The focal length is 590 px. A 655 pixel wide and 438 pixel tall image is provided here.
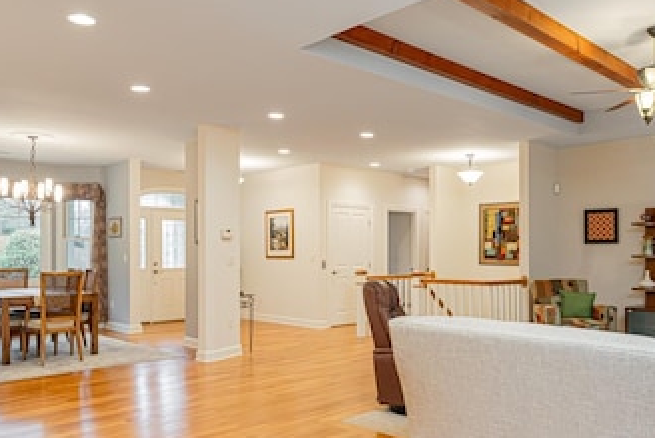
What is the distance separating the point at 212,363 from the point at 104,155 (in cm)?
402

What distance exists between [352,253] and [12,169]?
5.39 meters

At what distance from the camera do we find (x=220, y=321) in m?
6.84

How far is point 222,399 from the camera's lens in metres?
4.96

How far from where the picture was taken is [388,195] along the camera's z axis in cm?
1066

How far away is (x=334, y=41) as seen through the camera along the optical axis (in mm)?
4635

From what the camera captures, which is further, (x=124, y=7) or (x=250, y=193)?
(x=250, y=193)

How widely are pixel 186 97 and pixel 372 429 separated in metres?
3.52

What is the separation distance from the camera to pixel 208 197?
22.5ft

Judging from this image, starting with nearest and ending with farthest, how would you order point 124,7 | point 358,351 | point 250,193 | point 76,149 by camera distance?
point 124,7, point 358,351, point 76,149, point 250,193

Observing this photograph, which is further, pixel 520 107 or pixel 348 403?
pixel 520 107

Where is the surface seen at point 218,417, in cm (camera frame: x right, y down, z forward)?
(-81, 150, 443)

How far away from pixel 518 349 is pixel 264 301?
8299mm

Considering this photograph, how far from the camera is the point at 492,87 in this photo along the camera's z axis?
19.2 ft

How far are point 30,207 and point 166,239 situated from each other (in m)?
2.22

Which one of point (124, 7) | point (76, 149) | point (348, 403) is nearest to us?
point (124, 7)

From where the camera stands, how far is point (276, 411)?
180 inches

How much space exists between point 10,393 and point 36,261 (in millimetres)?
6097

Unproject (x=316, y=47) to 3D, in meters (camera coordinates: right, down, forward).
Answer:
(-0.06, -1.24, 4.50)

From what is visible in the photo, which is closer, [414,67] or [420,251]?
[414,67]

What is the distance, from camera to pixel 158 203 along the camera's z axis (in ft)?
33.8

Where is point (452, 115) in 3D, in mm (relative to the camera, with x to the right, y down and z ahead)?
(1323, -1065, 6250)

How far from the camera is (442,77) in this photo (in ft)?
18.1
